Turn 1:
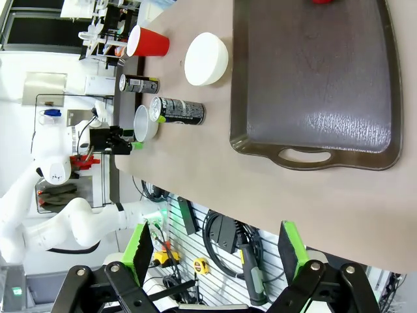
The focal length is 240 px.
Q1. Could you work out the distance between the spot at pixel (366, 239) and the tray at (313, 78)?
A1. 0.240 m

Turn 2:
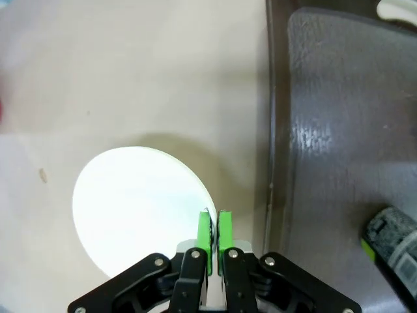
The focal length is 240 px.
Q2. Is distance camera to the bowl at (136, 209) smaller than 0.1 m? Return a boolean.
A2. false

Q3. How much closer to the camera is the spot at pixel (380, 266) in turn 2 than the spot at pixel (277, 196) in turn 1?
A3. 0.242 m

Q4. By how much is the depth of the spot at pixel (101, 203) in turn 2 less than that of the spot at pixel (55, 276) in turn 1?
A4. 3.024 m

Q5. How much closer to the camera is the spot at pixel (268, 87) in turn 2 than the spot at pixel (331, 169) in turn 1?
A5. 0.134 m

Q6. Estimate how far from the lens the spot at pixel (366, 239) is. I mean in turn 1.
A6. 0.256 m

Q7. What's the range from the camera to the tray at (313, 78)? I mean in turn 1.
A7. 0.310 m

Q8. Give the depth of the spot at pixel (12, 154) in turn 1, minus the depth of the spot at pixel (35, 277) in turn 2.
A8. 2.441 m

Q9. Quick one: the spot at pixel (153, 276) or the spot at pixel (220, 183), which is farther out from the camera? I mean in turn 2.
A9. the spot at pixel (220, 183)

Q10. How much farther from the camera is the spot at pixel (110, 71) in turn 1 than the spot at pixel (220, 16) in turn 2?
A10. 3.232 m

